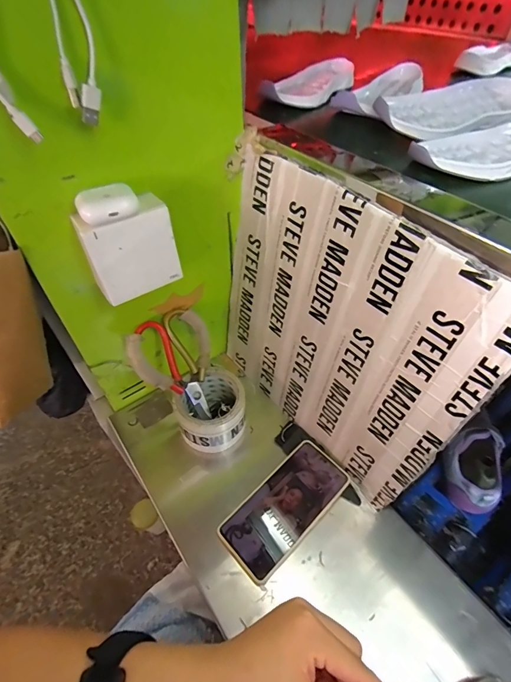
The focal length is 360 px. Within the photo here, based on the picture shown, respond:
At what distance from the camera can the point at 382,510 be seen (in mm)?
461

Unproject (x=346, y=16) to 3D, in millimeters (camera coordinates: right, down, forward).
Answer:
(109, -389, 431)

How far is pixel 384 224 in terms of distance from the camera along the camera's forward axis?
30.7cm

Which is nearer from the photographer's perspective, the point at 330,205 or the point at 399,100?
the point at 330,205

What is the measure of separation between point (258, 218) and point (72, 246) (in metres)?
0.218

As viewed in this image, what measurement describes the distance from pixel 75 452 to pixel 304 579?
118.5 centimetres

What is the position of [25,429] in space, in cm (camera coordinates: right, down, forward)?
(-89.6, 34.3, 139.7)

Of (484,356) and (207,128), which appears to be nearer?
(484,356)

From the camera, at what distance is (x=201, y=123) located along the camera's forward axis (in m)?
0.374

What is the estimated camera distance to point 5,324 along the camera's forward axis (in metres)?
0.361

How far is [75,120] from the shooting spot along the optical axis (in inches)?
11.78

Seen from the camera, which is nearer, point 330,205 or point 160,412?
point 330,205

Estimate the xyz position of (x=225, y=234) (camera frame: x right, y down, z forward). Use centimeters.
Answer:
(-4.0, -14.2, 47.8)

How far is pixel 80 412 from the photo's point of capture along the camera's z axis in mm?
1436

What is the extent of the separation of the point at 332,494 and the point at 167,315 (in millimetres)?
322

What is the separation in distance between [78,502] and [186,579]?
2.755 feet

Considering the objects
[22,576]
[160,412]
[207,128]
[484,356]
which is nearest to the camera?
[484,356]

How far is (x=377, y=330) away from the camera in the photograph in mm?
355

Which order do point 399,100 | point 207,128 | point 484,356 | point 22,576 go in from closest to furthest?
point 484,356 < point 207,128 < point 399,100 < point 22,576

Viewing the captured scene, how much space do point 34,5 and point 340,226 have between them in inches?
11.73

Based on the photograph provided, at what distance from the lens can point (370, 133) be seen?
0.445 metres

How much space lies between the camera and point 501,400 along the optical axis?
620 millimetres

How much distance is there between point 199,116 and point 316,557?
0.505 m
